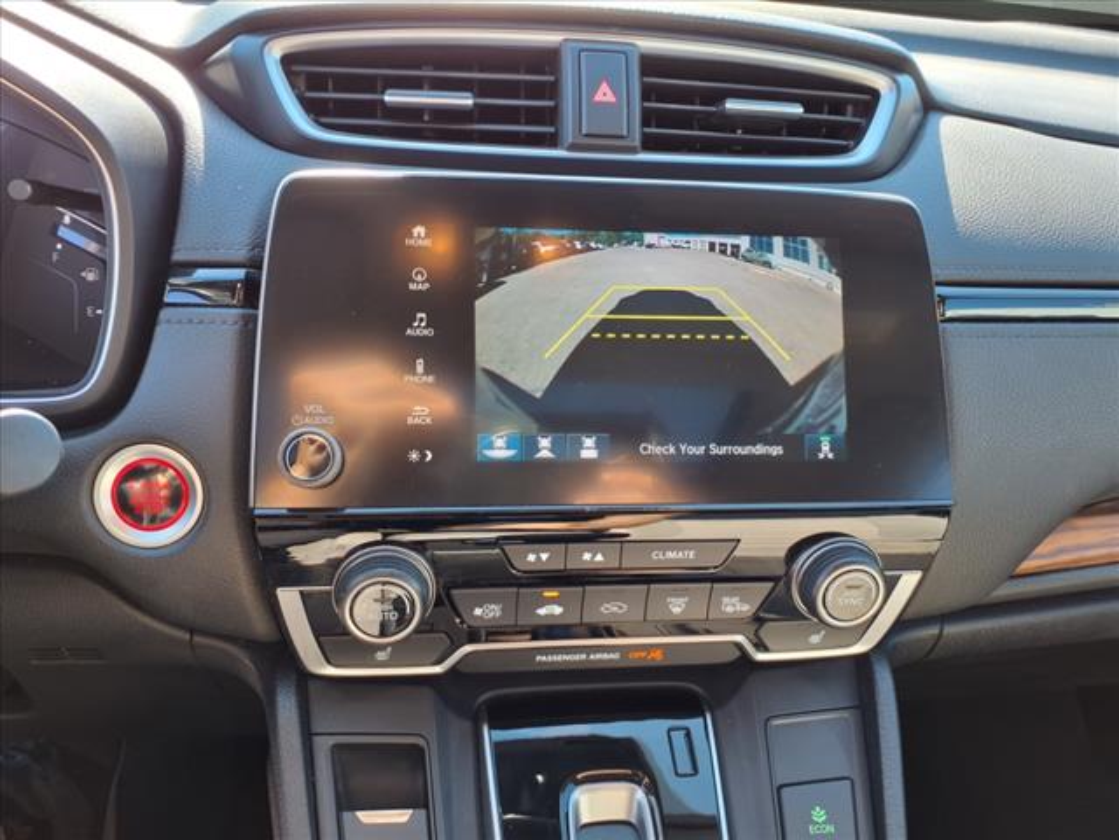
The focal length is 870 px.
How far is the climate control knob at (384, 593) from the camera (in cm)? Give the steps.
Opposite edges: (332, 592), (437, 592)
Physical size ≈ 4.2 cm
Size in the image = 437 − 332 = 105 px
Distance from the camera = focal length × physical size / size in the image = 870 × 4.2 / 105 = 34.8 cm
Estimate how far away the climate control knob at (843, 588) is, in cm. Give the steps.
Opposite edges: (788, 580), (886, 580)
Physical size ≈ 4.0 cm
Size in the image = 886 − 788 = 98 px
Distance from the camera = focal length × physical size / size in the image = 870 × 4.0 / 98 = 35.5 cm
